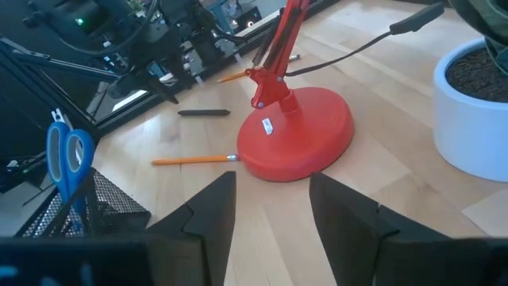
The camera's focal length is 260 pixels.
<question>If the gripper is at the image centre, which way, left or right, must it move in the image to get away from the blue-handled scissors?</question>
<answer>right</answer>
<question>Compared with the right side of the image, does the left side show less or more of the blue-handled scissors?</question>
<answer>more</answer>
